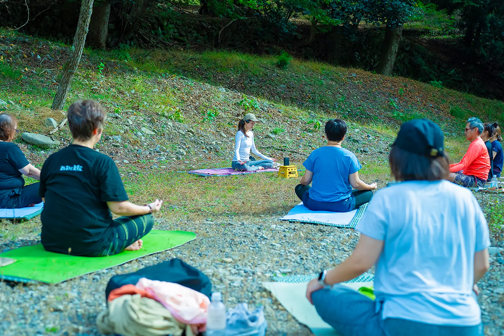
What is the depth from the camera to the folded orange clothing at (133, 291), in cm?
254.9
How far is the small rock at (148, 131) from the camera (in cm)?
1124.2
